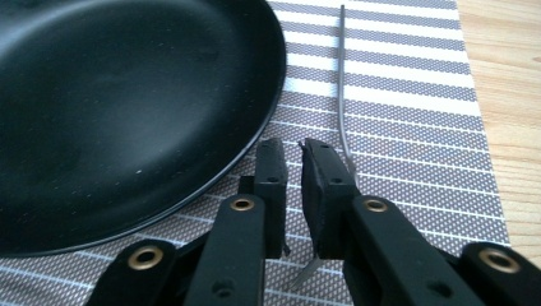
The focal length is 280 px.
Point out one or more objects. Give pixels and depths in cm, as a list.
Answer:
- fork (342,96): 17.0 cm

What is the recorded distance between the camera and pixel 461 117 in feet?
0.540

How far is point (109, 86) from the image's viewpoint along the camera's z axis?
16.8 centimetres

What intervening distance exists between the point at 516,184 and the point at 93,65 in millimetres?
254

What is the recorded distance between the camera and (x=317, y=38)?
19.7cm

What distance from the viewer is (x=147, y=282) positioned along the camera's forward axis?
52mm

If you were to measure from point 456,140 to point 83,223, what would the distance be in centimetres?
19.3

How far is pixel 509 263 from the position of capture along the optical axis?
5.6 centimetres

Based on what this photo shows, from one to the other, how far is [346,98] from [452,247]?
0.097 meters

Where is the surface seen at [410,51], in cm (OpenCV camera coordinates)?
(9.8, -7.0, 19.1)

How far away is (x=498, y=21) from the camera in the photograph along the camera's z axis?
207 millimetres

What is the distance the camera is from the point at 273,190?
77 millimetres

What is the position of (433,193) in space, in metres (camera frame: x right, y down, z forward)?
(0.084, 0.021, 0.142)

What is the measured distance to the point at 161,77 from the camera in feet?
0.558

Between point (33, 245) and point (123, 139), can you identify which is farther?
point (123, 139)

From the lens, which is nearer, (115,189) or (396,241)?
(396,241)

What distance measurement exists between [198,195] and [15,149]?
11.2 centimetres

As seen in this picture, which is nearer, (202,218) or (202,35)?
(202,218)
